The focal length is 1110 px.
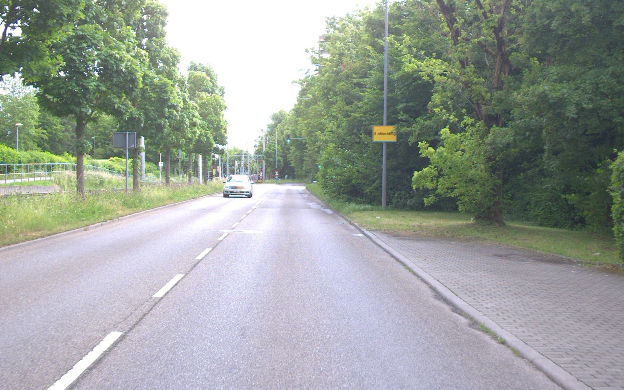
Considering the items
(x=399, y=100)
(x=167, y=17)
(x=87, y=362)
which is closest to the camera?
(x=87, y=362)

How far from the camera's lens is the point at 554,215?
105 ft

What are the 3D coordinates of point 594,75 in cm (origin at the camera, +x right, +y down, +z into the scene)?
(599, -242, 2343)

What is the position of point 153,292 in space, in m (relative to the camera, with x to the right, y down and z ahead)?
(-2.00, 1.29, 14.28)

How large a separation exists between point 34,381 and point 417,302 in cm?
639

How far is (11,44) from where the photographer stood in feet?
76.6

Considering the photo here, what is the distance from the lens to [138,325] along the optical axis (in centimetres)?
1119

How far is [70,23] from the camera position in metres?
22.6

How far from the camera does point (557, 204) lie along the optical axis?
31625mm

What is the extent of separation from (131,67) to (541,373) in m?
28.5

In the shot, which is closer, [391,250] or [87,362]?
[87,362]

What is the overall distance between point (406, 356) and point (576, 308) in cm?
416

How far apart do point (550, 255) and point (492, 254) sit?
1.08 meters

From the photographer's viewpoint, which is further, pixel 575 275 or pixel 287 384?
pixel 575 275

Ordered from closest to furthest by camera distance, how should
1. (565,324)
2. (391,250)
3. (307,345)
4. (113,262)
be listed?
(307,345) → (565,324) → (113,262) → (391,250)

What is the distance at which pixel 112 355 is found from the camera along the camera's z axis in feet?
30.7

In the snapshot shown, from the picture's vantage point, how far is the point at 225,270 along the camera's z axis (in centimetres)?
1777

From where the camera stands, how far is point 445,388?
8105mm

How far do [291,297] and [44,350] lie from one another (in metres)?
4.96

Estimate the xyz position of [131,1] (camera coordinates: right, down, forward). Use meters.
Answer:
(-5.81, -6.13, 36.20)

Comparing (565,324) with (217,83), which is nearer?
(565,324)

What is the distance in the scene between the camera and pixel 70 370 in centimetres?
854

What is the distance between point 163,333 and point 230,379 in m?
2.53
